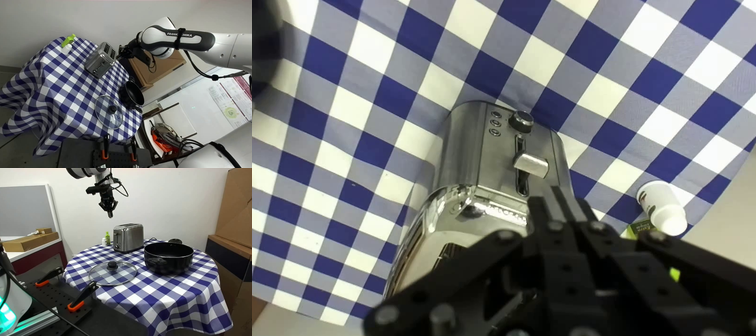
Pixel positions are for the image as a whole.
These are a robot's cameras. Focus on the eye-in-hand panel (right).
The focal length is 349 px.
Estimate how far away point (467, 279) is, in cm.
9.8
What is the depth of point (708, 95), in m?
0.396
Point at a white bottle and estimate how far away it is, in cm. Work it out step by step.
Pixel: (660, 205)
Edges: (647, 217), (679, 200)
Size in pixels = √((679 - 647)² + (217 - 200)²) = 36 px
Real size ≈ 4.2 cm
Depth = focal length × real size / size in pixels = 349 × 4.2 / 36 = 40.7 cm
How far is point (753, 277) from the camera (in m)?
0.099
